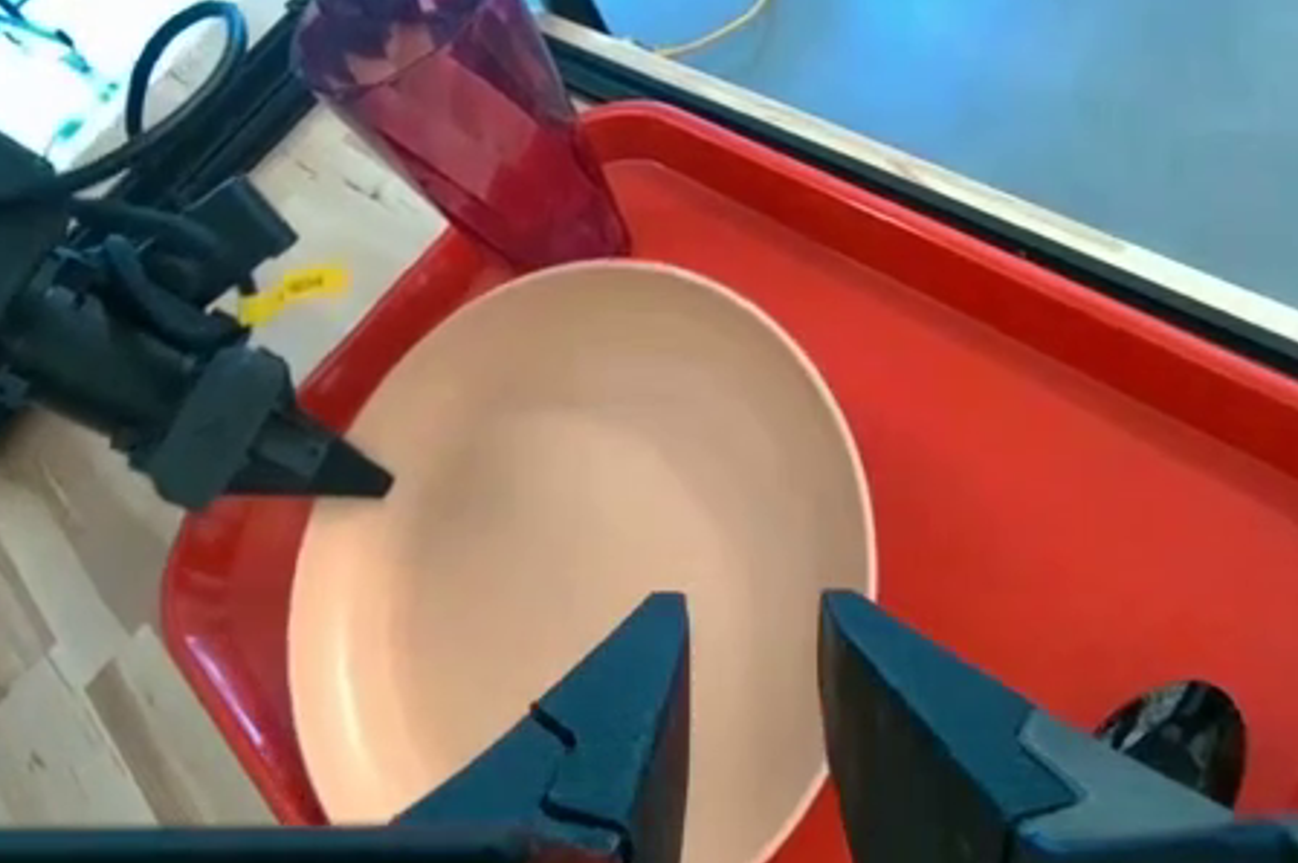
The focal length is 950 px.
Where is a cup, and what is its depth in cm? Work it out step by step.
Position in the image: (476, 143)
Opposite edges: (383, 152), (554, 74)
Apparent size = √((554 - 383)² + (152 - 74)²) = 188 px
Actual size ≈ 7.3 cm
Depth = focal length × actual size / apparent size = 950 × 7.3 / 188 = 36.9 cm
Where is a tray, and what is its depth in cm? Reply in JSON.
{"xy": [1160, 522], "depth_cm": 32.8}
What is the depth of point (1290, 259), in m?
1.27
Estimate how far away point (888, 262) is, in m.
0.41
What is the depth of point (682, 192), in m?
0.48
